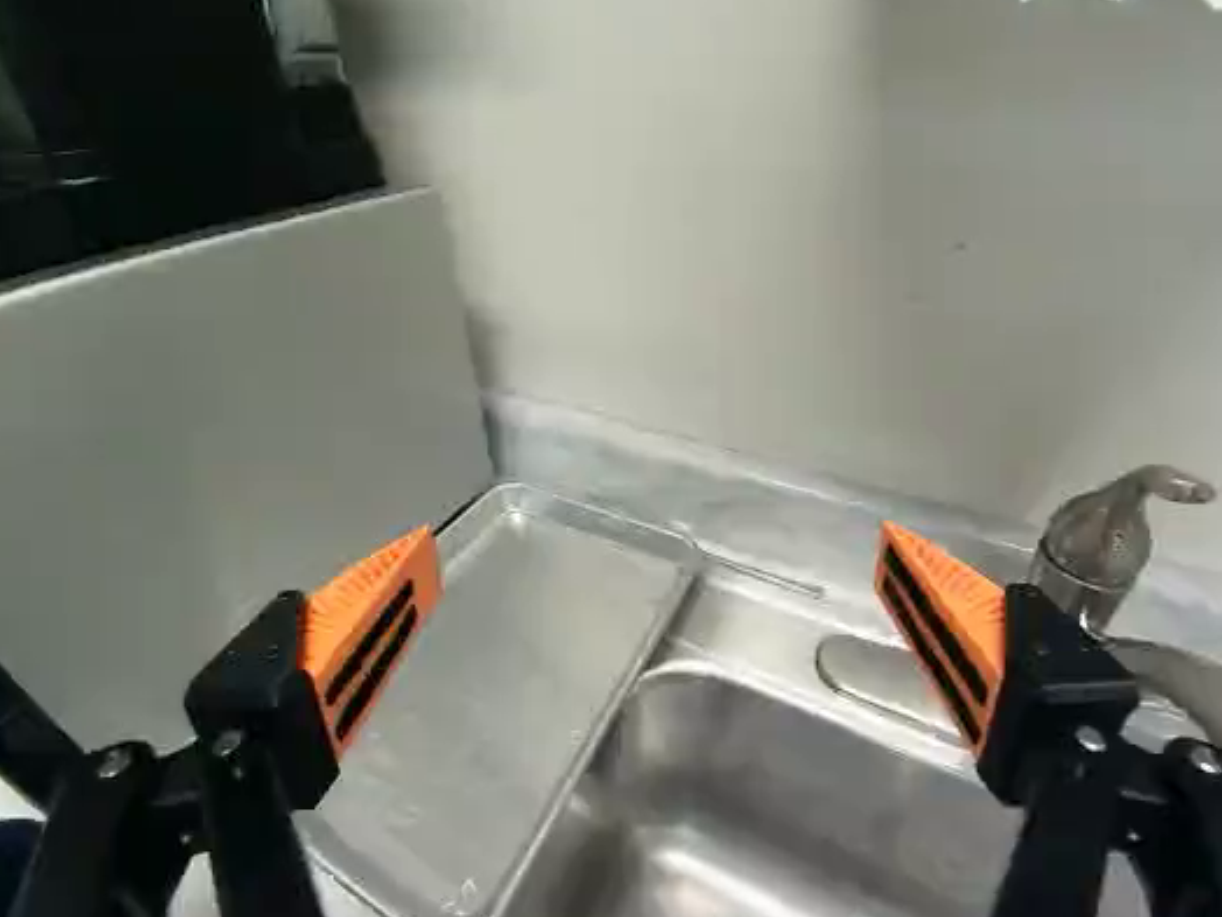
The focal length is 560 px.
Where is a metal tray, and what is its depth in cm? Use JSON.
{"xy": [563, 598], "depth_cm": 49.5}
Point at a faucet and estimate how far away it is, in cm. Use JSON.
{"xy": [1090, 558], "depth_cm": 30.4}
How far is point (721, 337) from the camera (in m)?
0.469
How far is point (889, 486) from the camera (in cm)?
47.1
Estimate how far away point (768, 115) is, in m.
0.374
